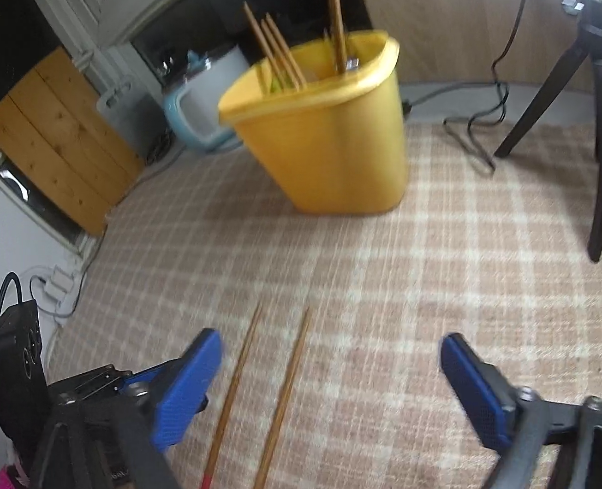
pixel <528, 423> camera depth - 3.9cm.
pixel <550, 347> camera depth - 13.2cm.
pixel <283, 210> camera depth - 31.9cm.
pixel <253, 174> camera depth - 38.8cm.
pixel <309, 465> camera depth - 16.3cm.
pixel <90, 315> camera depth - 40.1cm.
